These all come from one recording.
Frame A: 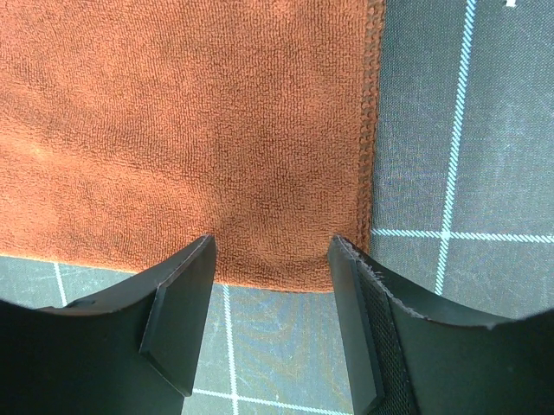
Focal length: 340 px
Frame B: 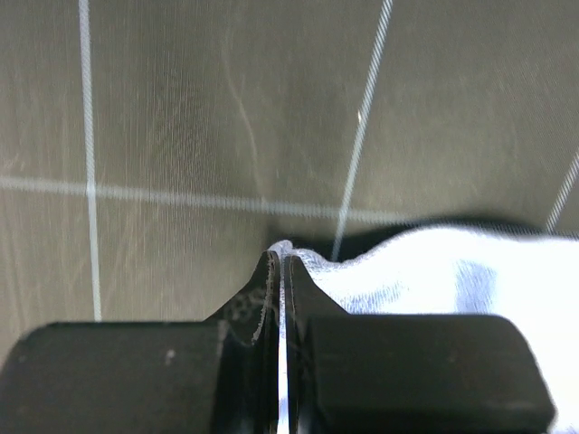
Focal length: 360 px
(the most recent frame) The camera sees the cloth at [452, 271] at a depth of 17 cm.
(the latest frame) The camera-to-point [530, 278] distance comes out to 17 cm.
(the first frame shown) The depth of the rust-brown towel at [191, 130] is 16 cm.
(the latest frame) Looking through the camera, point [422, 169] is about 15 cm away.
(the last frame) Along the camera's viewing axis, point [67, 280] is 15 cm out.
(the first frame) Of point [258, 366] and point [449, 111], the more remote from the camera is point [258, 366].
